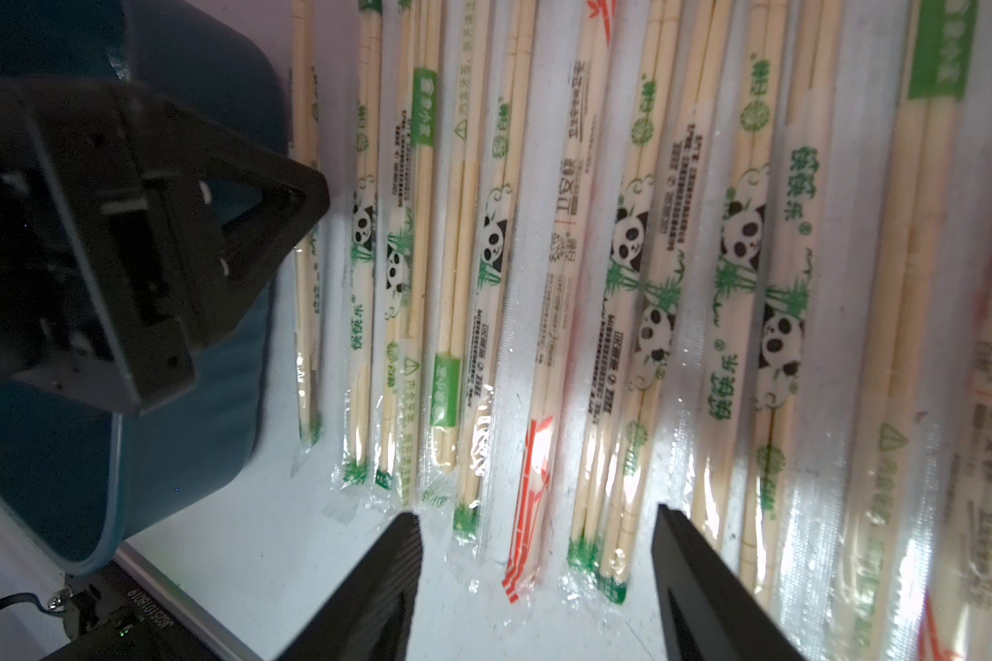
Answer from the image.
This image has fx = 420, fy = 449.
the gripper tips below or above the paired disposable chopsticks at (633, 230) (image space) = below
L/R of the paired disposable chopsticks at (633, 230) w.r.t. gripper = right
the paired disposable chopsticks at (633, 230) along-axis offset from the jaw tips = 7.2 centimeters
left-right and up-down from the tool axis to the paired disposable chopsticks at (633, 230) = right by 2.7 centimeters / up by 4.3 centimeters
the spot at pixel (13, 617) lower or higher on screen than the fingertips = lower
